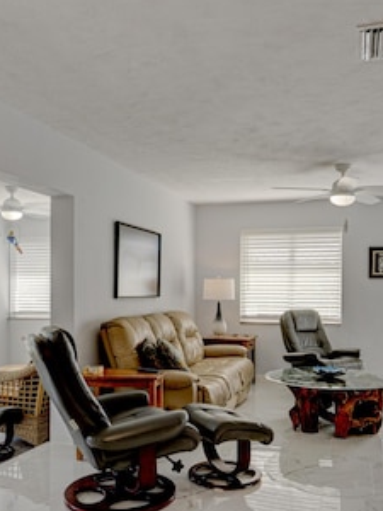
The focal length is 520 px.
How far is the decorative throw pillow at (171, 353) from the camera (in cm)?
469.1
